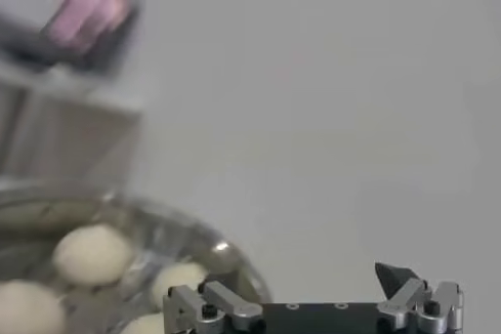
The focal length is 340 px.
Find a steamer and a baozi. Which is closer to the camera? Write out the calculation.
Steamer: at (201, 241), depth ≈ 44.4 cm
Baozi: at (91, 254), depth ≈ 36.9 cm
Depths: 36.9 < 44.4
Closer: baozi
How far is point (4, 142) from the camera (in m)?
1.193
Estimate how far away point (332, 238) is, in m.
0.580
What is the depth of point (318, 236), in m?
0.596
